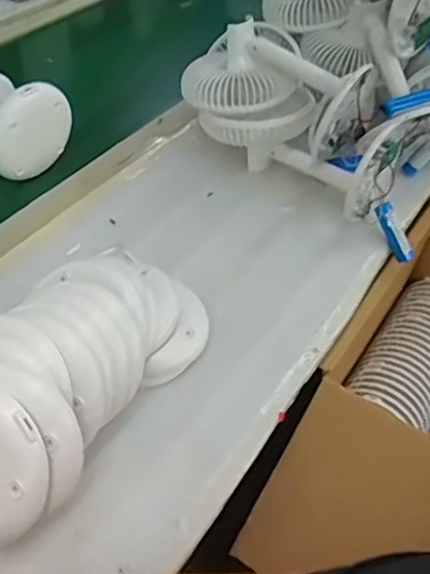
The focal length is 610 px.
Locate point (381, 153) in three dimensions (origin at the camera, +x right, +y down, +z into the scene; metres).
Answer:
(0.170, -0.137, 0.635)

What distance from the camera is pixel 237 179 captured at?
28.53 inches

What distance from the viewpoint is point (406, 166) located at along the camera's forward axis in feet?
2.512

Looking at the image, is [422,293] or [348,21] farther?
[422,293]

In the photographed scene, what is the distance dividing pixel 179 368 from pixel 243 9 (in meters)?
1.007

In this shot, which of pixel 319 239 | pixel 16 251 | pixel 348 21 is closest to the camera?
pixel 16 251

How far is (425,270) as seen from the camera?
88.5 cm

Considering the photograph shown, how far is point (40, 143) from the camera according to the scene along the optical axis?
0.664 meters

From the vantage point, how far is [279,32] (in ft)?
2.528

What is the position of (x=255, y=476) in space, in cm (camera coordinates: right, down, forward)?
(3.5, 16.4, 54.1)

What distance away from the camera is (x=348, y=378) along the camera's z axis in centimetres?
76.0

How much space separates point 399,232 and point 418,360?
0.695 feet

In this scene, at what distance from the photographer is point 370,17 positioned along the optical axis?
2.360 ft

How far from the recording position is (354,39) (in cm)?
74.9

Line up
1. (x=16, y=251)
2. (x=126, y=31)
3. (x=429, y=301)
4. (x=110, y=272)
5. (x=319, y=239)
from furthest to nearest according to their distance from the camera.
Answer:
1. (x=126, y=31)
2. (x=429, y=301)
3. (x=319, y=239)
4. (x=16, y=251)
5. (x=110, y=272)

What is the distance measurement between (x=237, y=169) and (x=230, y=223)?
0.304ft

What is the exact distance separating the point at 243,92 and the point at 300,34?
0.156 meters

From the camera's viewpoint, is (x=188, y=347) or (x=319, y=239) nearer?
(x=188, y=347)

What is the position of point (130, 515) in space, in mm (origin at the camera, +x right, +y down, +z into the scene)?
(-63, 169, 458)

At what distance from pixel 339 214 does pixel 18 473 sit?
17.33 inches

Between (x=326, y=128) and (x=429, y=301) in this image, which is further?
(x=429, y=301)

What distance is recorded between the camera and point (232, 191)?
70.5cm

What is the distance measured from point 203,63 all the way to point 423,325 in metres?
0.443
